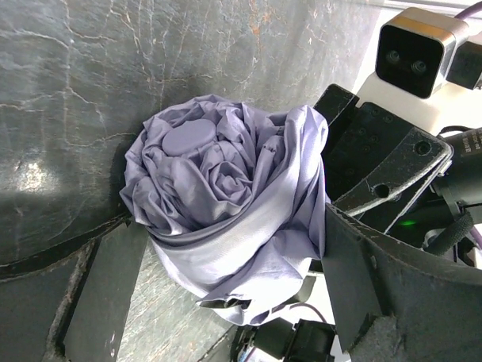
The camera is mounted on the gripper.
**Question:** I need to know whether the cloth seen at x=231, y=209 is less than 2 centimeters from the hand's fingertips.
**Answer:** no

